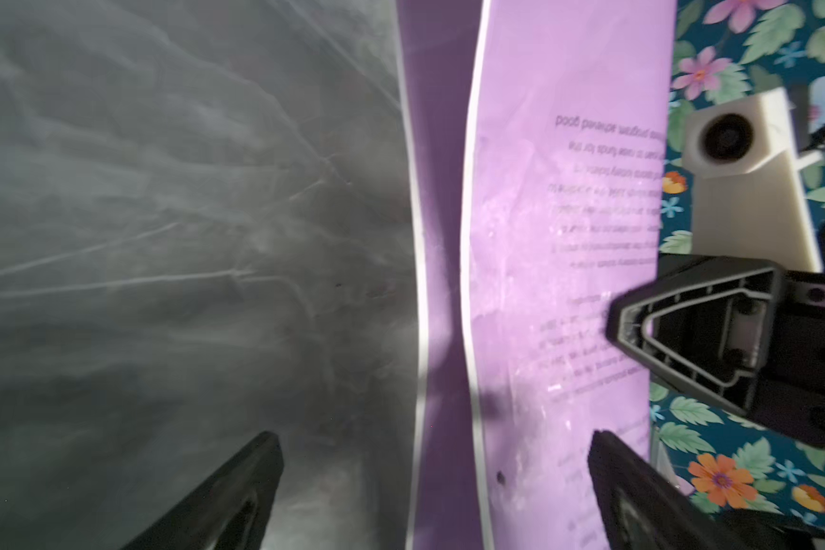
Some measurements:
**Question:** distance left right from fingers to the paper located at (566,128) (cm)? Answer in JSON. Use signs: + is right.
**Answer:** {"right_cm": 4.0}

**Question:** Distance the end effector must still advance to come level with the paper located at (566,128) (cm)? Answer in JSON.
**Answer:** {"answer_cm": 4.7}

